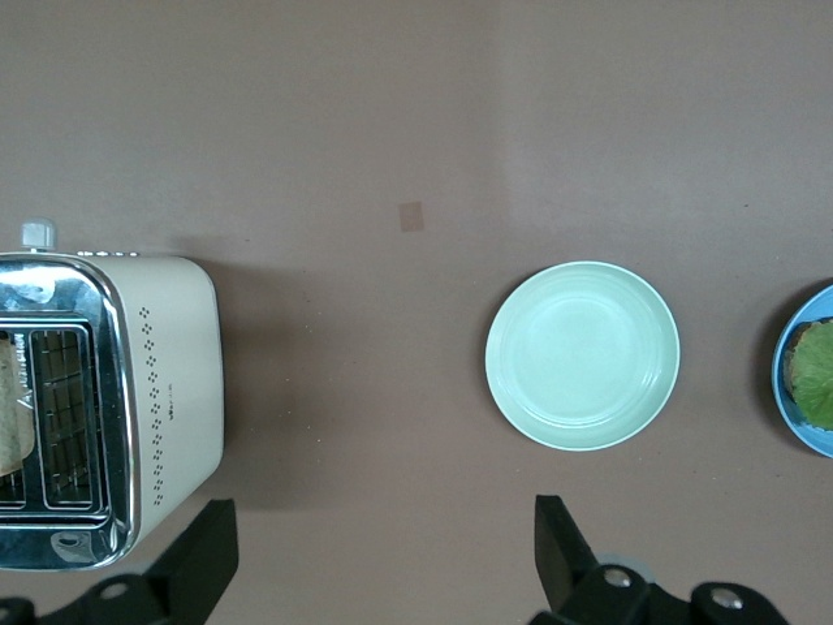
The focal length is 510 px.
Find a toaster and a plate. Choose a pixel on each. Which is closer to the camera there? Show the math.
Toaster: pixel (111, 358), depth: about 36.9 cm
Plate: pixel (582, 344), depth: about 53.3 cm
Compare the depths: 36.9 < 53.3
Closer to the camera: toaster
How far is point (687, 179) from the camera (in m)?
0.515
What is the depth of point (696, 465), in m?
0.551
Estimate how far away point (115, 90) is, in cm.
52.2
